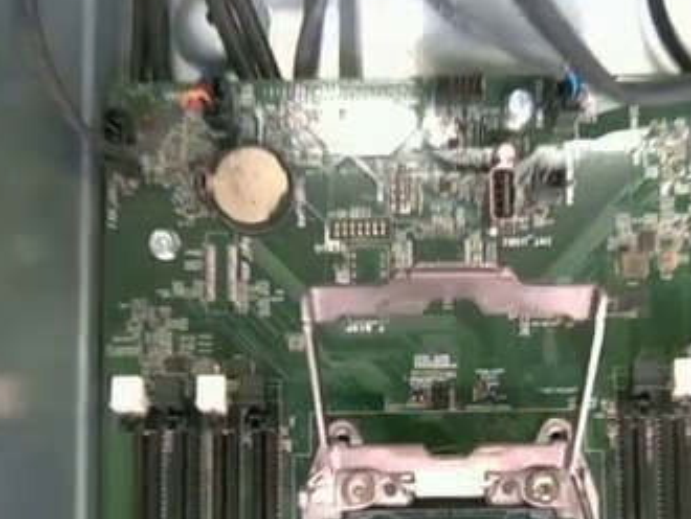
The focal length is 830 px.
3D distance between the surface at (187, 264) and the surface at (101, 423)	5 cm.
the surface at (543, 229) camera range	22 cm.
the surface at (187, 264) distance from viewpoint	22 cm.
